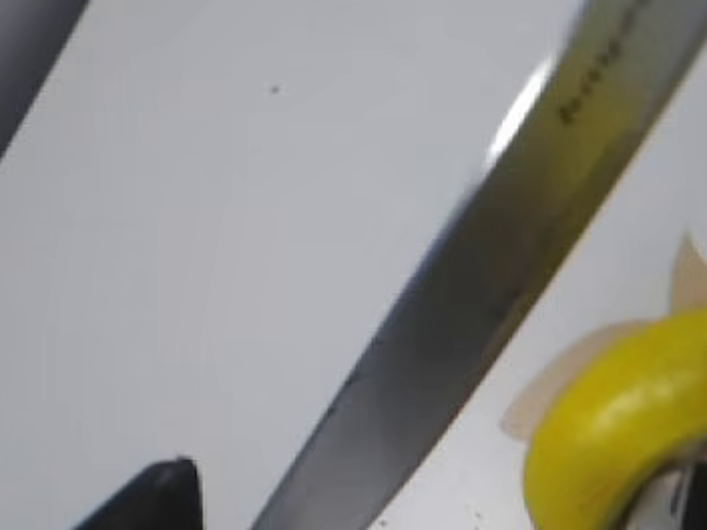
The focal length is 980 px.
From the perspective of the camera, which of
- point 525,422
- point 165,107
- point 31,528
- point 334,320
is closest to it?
point 525,422

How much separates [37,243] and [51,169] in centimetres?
3.1

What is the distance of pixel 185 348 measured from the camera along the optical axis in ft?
1.18

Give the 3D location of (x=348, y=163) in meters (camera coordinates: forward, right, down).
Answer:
(0.355, -0.002, -0.036)

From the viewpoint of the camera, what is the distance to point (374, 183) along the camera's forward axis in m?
0.35

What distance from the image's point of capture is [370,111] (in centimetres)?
35.8

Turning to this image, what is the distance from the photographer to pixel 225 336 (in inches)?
14.00

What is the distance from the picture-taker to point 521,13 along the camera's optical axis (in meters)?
0.34

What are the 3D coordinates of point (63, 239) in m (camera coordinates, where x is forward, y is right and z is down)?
(0.396, -0.113, -0.010)

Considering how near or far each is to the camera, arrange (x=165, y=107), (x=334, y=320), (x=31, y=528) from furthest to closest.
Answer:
1. (x=165, y=107)
2. (x=31, y=528)
3. (x=334, y=320)

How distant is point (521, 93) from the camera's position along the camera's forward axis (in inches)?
13.20

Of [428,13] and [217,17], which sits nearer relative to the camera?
[428,13]

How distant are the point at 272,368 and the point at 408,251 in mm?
63

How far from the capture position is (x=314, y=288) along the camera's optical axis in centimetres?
34.7

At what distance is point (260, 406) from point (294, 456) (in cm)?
2.2

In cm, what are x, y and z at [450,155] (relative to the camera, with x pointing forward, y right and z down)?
(34.0, 3.4, -3.8)

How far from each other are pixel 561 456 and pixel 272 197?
0.15 metres

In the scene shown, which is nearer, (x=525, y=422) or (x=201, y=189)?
(x=525, y=422)

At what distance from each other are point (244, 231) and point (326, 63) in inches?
2.77

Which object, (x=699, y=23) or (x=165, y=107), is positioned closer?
(x=699, y=23)

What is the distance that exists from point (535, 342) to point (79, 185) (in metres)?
0.20

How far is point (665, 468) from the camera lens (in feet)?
0.92

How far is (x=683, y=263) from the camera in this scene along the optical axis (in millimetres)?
295
